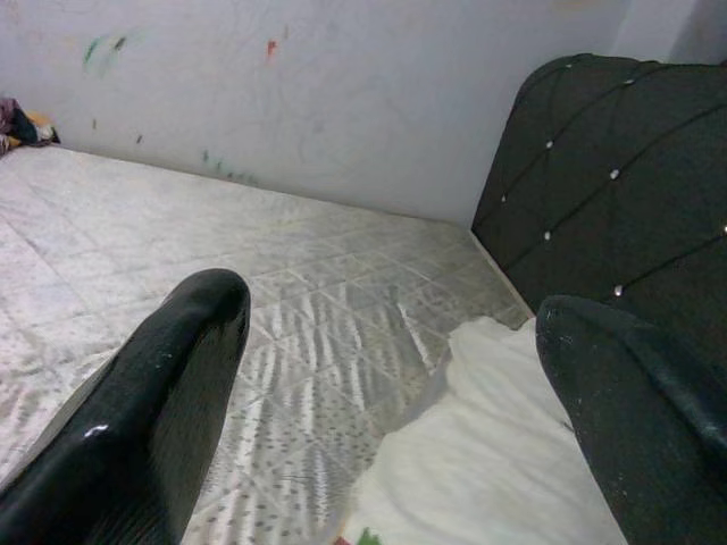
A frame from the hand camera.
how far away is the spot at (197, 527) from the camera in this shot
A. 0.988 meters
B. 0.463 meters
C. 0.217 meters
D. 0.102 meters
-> B. 0.463 meters
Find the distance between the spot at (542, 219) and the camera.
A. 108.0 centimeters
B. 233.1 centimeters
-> A. 108.0 centimeters
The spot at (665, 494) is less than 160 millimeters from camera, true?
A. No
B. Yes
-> B. Yes
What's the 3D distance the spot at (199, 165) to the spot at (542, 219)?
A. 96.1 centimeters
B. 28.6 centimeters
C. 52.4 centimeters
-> A. 96.1 centimeters
